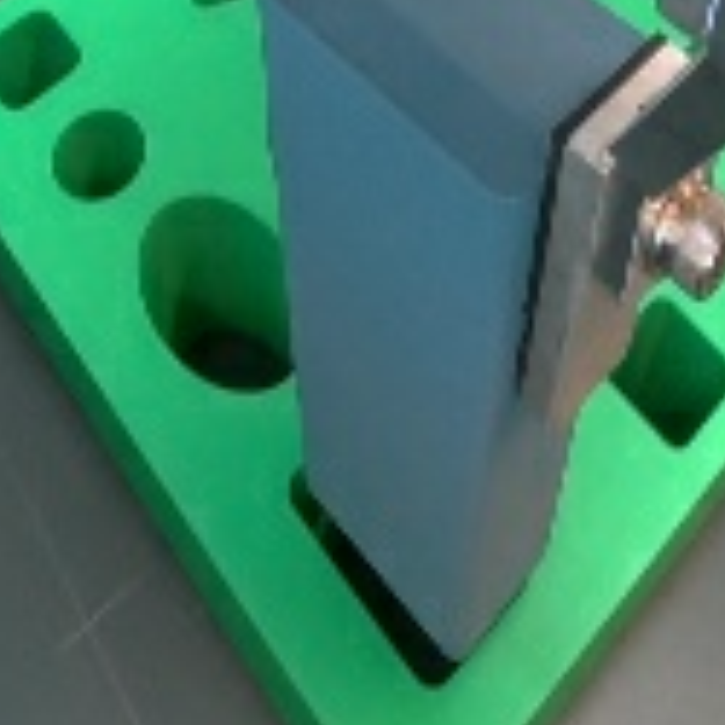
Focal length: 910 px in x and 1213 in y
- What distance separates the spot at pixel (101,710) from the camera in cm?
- ~24.6 centimeters
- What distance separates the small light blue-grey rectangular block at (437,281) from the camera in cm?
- ~13.3 centimeters
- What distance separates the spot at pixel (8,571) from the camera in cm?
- ~26.3 centimeters
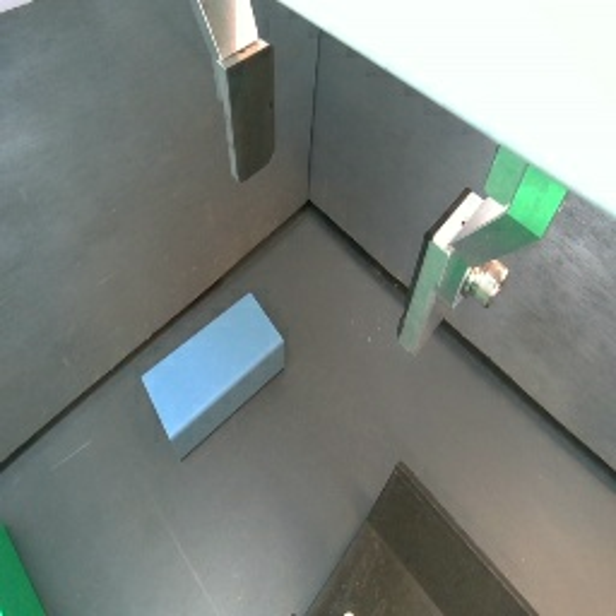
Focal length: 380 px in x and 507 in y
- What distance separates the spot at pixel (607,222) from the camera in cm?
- ~27.9 centimeters
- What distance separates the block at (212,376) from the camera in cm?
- ~28.3 centimeters
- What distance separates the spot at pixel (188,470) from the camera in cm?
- ~28.2 centimeters
